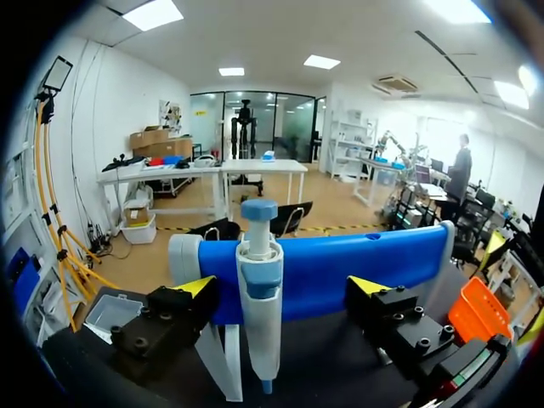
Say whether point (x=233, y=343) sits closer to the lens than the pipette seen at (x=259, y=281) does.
no
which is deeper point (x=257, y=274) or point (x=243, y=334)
As for point (x=257, y=274) and point (x=243, y=334), the farther away is point (x=243, y=334).
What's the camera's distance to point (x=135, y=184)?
Relative to the camera, point (x=135, y=184) sits at a depth of 2.15 m.
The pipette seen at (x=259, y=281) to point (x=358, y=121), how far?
The direct distance between the pipette seen at (x=259, y=281) and point (x=358, y=121) works out to 4.84 m.
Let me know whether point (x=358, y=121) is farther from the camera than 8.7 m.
no
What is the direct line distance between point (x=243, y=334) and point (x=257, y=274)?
The actual distance between point (x=243, y=334) and point (x=257, y=274) is close to 0.30 m.
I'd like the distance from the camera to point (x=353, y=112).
Point (x=353, y=112) is at a depth of 3.72 m.
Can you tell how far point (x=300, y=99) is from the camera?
Point (x=300, y=99) has a depth from the camera of 4.89 m.
